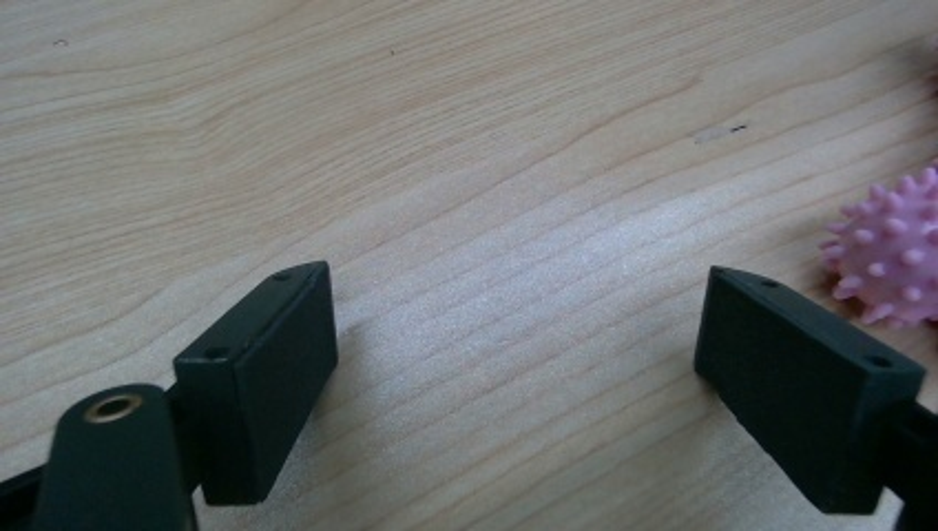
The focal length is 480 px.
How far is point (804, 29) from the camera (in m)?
0.156
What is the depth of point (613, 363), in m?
0.104
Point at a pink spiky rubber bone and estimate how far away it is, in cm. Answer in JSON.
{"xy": [881, 255], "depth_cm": 9.4}
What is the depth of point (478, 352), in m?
0.105
